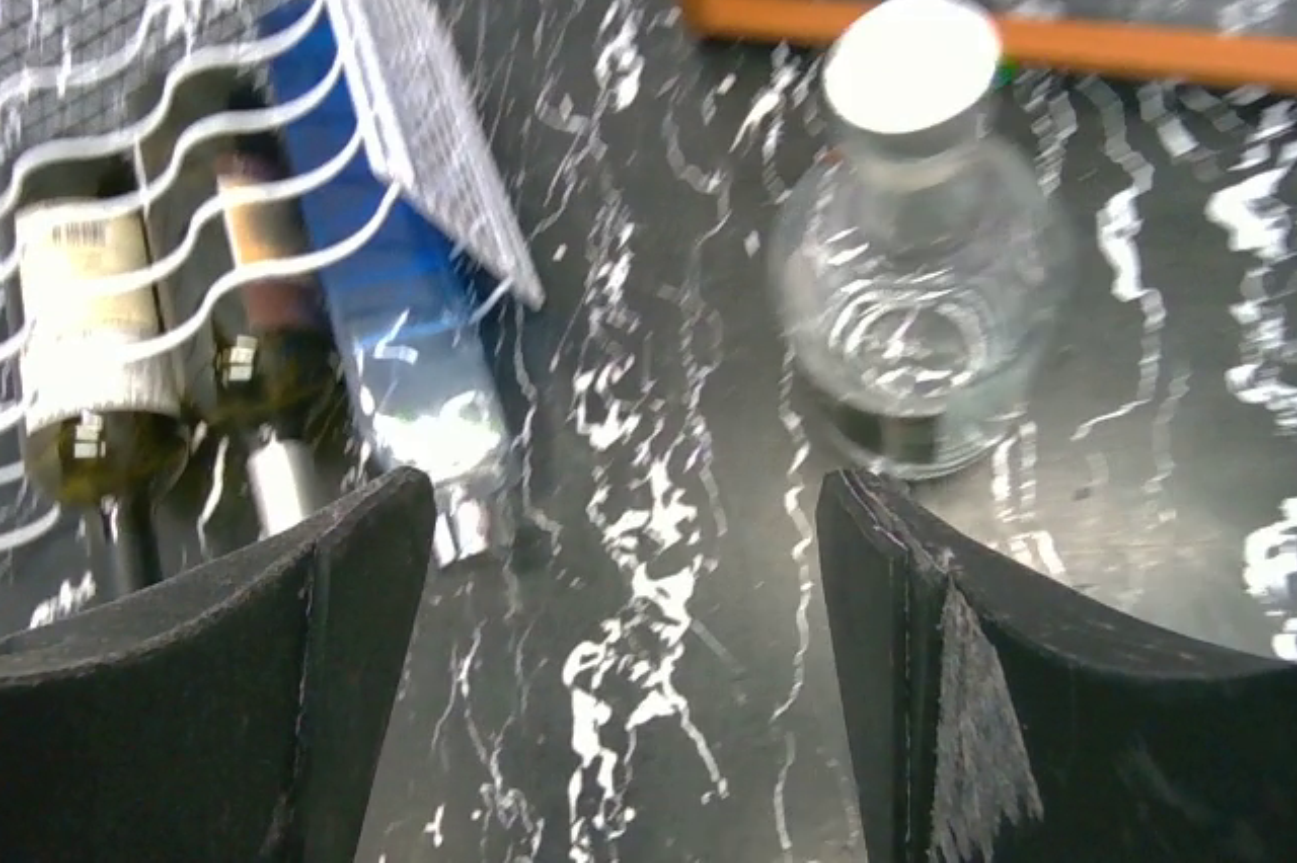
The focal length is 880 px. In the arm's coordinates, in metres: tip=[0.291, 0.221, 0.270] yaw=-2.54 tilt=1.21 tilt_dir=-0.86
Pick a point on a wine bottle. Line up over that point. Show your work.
Wine bottle: at (106, 432)
Going straight down, the gripper lands at: (815, 605)
Gap right in the picture ≈ -0.335 m
Gap up in the picture ≈ 0.087 m
Picture right, in the arm's axes = (cos(yaw), sin(yaw)) = (cos(-2.54), sin(-2.54)) = (-0.824, -0.566)
Picture up, in the arm's axes = (-sin(yaw), cos(yaw)) = (0.566, -0.824)
Move = gap right · picture right + gap up · picture up = -0.335 · (-0.824, -0.566) + 0.087 · (0.566, -0.824) = (0.325, 0.118) m
New position = tip + move = (0.291, 0.221) + (0.325, 0.118) = (0.616, 0.339) m
Distance to move = √(0.325² + 0.118²) = 0.346 m
Already lined up (within 0.02 m)? 0.346 ≥ 0.02, so no
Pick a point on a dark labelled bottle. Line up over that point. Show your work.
Dark labelled bottle: at (262, 357)
Going straight down, the gripper lands at: (815, 605)
Gap right in the picture ≈ -0.247 m
Gap up in the picture ≈ 0.116 m
Picture right, in the arm's axes = (cos(yaw), sin(yaw)) = (cos(-2.54), sin(-2.54)) = (-0.824, -0.566)
Picture up, in the arm's axes = (-sin(yaw), cos(yaw)) = (0.566, -0.824)
Move = gap right · picture right + gap up · picture up = -0.247 · (-0.824, -0.566) + 0.116 · (0.566, -0.824) = (0.269, 0.044) m
New position = tip + move = (0.291, 0.221) + (0.269, 0.044) = (0.560, 0.265) m
Distance to move = √(0.269² + 0.044²) = 0.273 m
Already lined up (within 0.02 m)? 0.273 ≥ 0.02, so no
